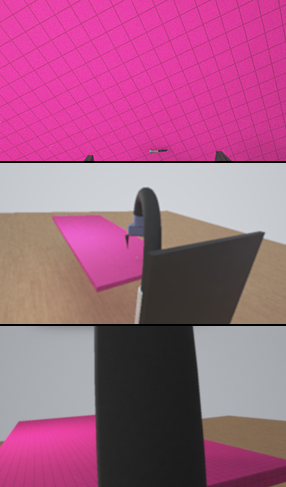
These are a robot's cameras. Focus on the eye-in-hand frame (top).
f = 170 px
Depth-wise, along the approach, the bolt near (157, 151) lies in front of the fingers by 4.4 cm.
